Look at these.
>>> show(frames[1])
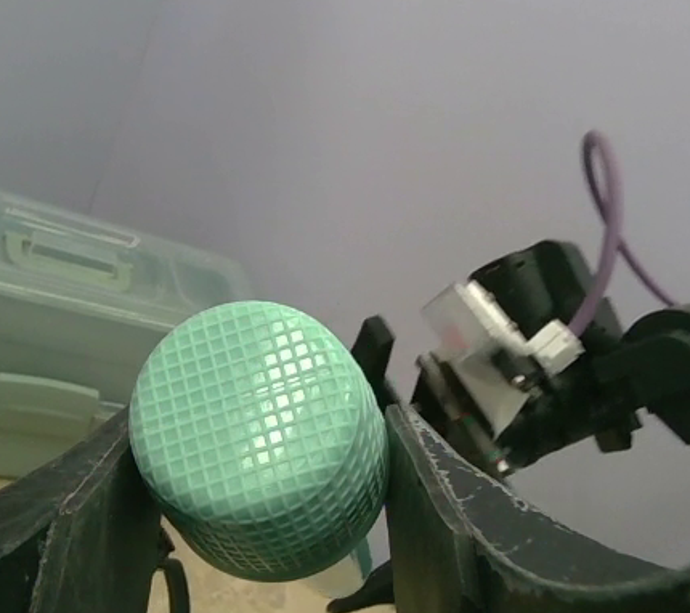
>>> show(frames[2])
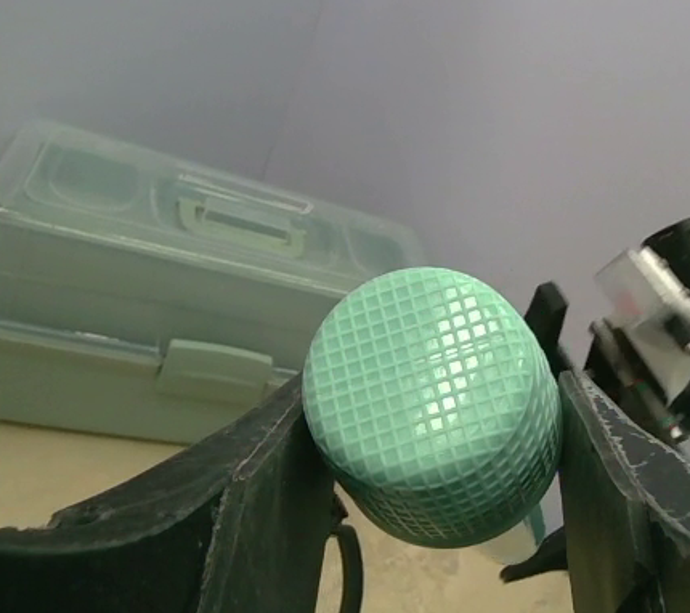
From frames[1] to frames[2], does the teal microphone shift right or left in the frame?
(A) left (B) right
B

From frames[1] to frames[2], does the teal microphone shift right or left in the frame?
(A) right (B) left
A

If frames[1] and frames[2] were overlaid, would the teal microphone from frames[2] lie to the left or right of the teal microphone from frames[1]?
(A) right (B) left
A

